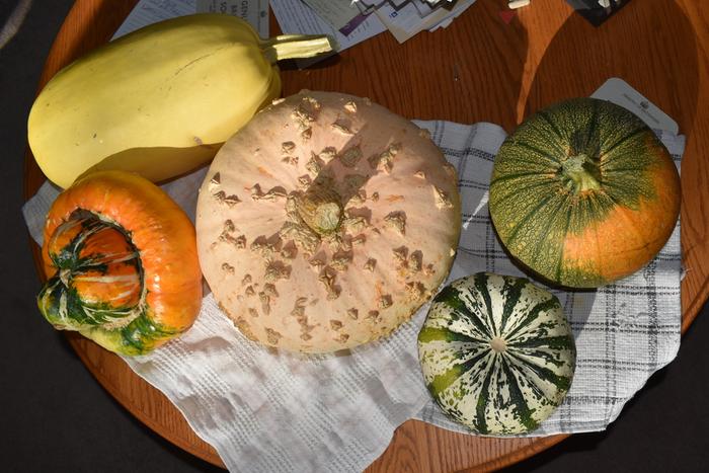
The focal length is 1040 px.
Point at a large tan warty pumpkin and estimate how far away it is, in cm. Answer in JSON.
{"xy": [326, 223], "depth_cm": 87.5}
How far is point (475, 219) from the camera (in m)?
1.051
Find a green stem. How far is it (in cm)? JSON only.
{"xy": [296, 46], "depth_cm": 102.6}
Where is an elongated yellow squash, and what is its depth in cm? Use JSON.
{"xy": [158, 96], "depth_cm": 96.9}
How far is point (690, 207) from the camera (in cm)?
103.4
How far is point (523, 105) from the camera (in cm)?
107.5
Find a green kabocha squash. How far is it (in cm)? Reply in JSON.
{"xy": [584, 193], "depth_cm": 90.9}
